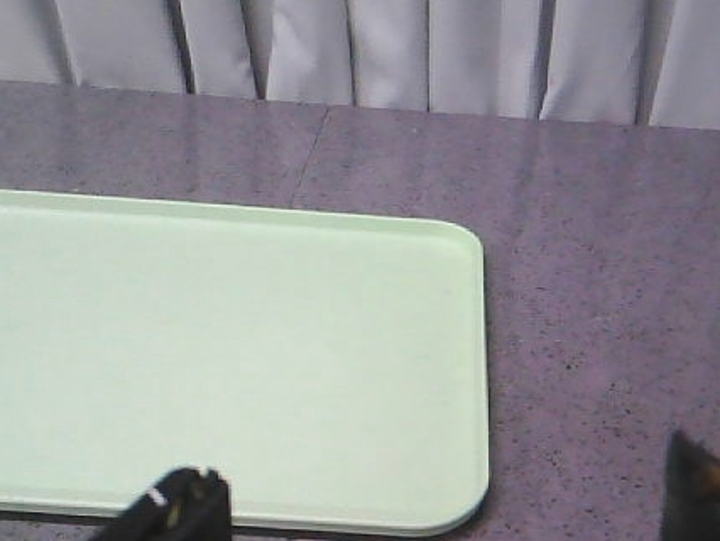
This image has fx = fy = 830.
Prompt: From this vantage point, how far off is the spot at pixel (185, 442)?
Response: 402 millimeters.

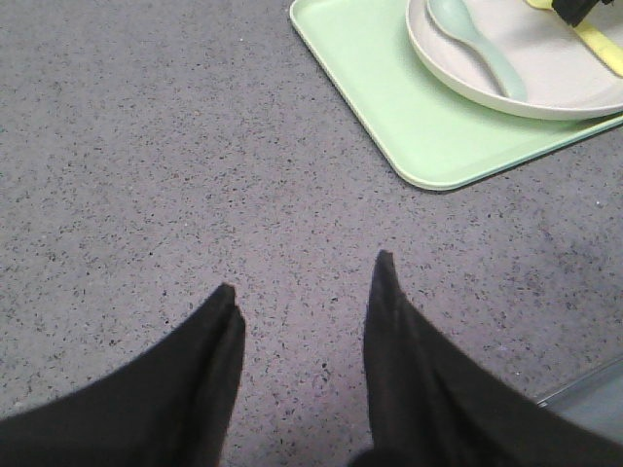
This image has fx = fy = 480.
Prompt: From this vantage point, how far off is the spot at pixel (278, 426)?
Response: 259 millimeters.

